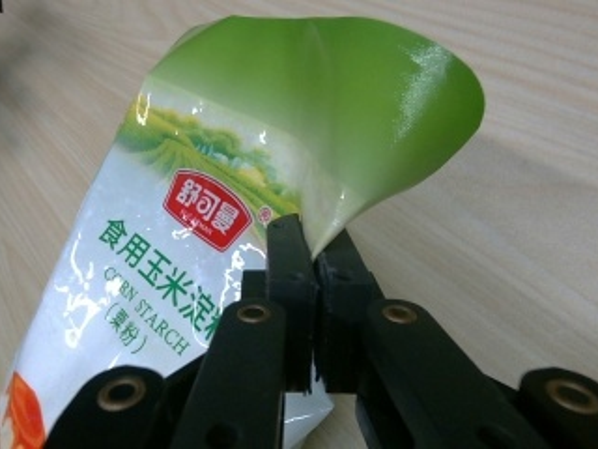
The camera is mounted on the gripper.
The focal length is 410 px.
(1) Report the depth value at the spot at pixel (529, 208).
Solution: I'd say 15.3 cm.
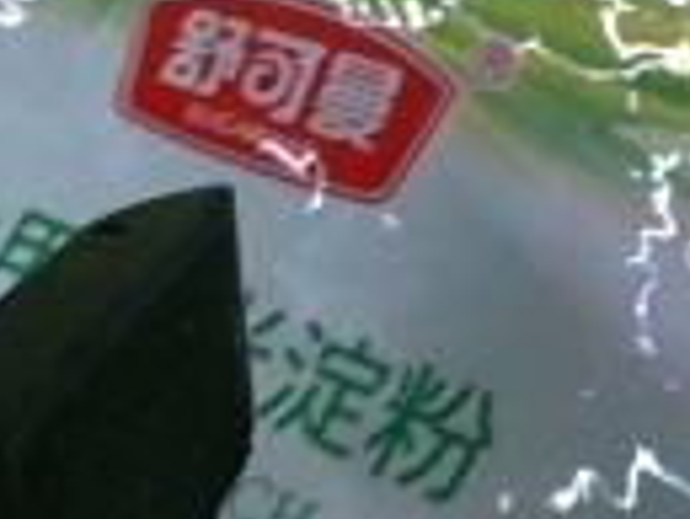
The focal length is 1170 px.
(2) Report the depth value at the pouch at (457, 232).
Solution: I'd say 12.2 cm.
